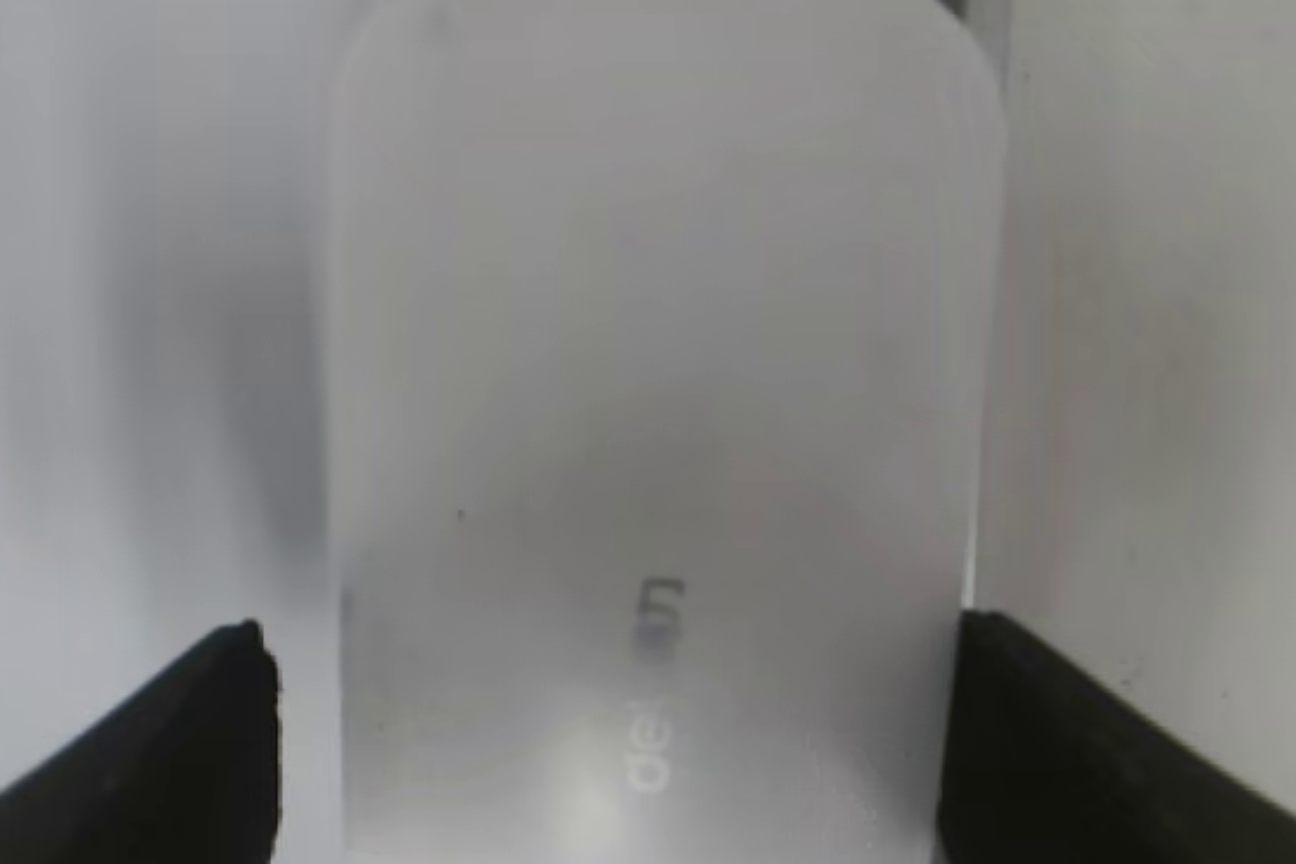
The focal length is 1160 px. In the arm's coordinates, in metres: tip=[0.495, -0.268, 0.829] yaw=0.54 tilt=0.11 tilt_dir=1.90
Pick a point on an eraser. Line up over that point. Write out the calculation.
Eraser: at (661, 525)
Spot straight below the gripper: (606, 698)
Offset right in the image ≈ 0.005 m
Offset up in the image ≈ 0.020 m
Image right, in the arm's axes = (cos(yaw), sin(yaw)) = (cos(0.54), sin(0.54)) = (0.858, 0.514)
Image up, in the arm's axes = (-sin(yaw), cos(yaw)) = (-0.514, 0.858)
Move = offset right * image right + offset up * image up = 0.005 * (0.858, 0.514) + 0.020 * (-0.514, 0.858) = (-0.006, 0.020) m
Target = tip + move = (0.495, -0.268) + (-0.006, 0.020) = (0.489, -0.248) m
Length of the move = sqrt((-0.006)^2 + 0.020^2) = 0.021 m
Lined up before moving (within 0.02 m)? 0.021 >= 0.02, so no
